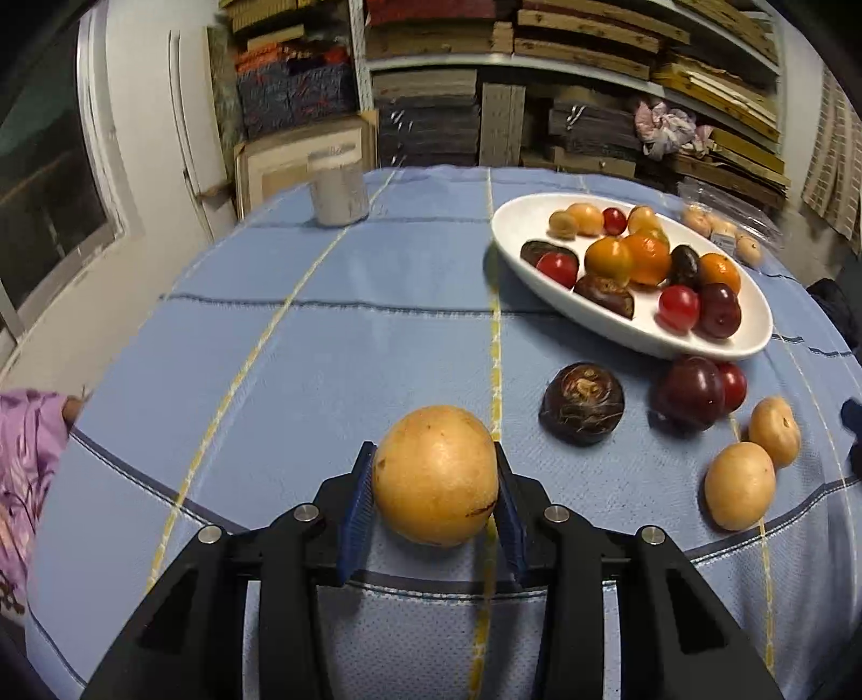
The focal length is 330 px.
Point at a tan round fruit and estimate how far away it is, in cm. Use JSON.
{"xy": [435, 476], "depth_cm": 8.6}
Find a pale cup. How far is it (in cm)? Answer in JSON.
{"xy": [340, 194], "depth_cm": 31.4}
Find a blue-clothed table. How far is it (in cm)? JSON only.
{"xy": [324, 334], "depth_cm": 21.3}
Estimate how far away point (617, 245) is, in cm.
19.6
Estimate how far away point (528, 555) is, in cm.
6.6
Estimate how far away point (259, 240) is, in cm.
33.1
